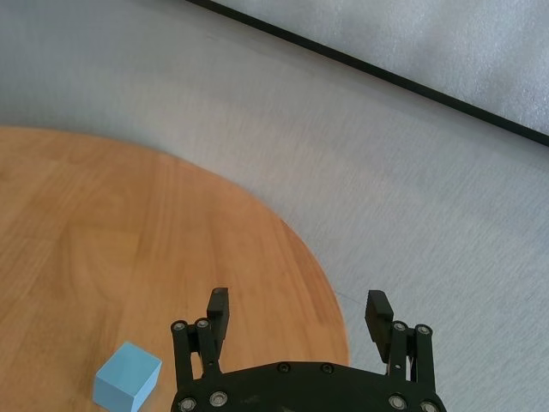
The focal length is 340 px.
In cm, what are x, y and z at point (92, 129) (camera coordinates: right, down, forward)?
(-33.9, -14.7, 62.6)

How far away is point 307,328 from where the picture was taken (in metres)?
0.353

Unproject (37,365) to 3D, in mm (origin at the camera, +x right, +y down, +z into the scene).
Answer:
(-167, 111, 236)

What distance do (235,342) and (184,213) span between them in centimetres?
20.5

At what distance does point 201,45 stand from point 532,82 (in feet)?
1.450

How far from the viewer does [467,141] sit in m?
0.459

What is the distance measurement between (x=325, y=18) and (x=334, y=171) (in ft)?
0.695

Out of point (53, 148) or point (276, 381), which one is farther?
point (53, 148)

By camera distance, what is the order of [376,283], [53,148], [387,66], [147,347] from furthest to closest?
[376,283] > [53,148] > [387,66] > [147,347]

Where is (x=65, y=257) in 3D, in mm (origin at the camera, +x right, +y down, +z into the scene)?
(-202, 47, 325)

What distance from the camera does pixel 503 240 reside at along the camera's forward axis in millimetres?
497

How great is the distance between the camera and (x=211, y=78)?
0.526m

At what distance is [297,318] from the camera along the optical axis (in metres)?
0.360

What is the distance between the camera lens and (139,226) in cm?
40.2

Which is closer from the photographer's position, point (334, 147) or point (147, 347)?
point (147, 347)

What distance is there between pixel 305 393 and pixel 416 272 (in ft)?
1.678

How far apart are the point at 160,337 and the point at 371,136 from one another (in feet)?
1.253

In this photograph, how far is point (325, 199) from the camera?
1.810 ft

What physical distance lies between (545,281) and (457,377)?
239mm

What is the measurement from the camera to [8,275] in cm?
28.8

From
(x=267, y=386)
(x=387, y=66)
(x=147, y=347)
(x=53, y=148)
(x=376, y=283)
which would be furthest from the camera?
(x=376, y=283)

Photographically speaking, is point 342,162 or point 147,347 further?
point 342,162

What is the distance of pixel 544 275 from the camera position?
500 mm
